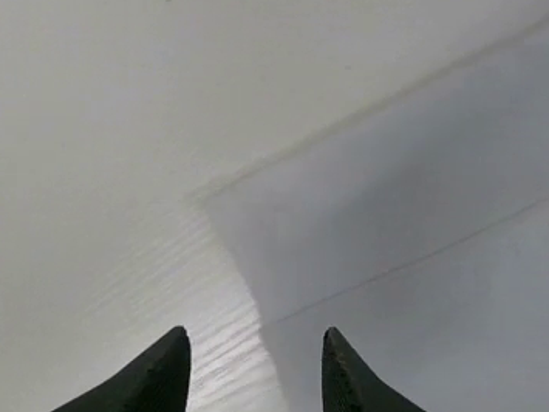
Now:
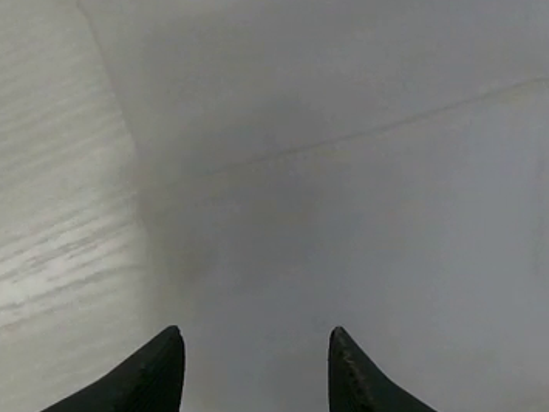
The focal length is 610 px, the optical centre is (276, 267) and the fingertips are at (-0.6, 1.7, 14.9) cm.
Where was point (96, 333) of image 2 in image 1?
out of view
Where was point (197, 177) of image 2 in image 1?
[300, 310]
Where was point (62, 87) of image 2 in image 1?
[201, 258]
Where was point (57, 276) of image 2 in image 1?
[212, 393]
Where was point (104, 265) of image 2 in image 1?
[243, 382]
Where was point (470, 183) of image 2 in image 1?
[521, 282]
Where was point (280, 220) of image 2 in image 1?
[369, 333]
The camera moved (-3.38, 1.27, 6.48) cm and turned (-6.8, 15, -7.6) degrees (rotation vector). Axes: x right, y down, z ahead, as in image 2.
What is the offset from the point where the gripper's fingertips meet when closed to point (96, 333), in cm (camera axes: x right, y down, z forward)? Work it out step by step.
Same point in image 1: out of view, so can't triangulate
Depth by eye ≈ 20.7 cm
Right of the camera = (x - centre x) · depth / focal length = (96 - 276) · 20.7 / 610 = -6.1 cm
Down from the camera = (y - centre y) · depth / focal length = (333 - 267) · 20.7 / 610 = 2.2 cm
From the fingertips = (right, down, depth) - fingertips = (-6.1, 2.2, 20.7) - (-0.6, 1.7, 14.9) = (-5.5, 0.5, 5.8) cm
Between the fingers? no
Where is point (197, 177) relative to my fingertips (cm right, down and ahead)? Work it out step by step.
Same point in image 1: (300, 310)
Lens distortion: small
Corrected for the turn = (300, 310) rotated by (6.8, -15, 7.6) degrees = (137, 230)
Disparity in x = 137 - 197 = -60 px
Pixels from centre = 137 - 276 = -139 px
Depth = (focal length · move right - pixels from centre · move ahead) / disparity = (610 · (-3.38) - (-139) · 6.48) / (-60) = (-2061.8 - (-900.72)) / (-60) = -1161.08 / (-60) = 19.4 cm
Right of the camera = (x - centre x) · depth / focal length = (197 - 276) · 19.4 / 610 = -2.5 cm
Down from the camera = (y - centre y) · depth / focal length = (177 - 267) · 19.4 / 610 = -2.9 cm
From the fingertips = (right, down, depth) - fingertips = (-2.5, -2.9, 19.4) - (-0.6, 1.7, 14.9) = (-1.9, -4.6, 4.5) cm
Between the fingers? no
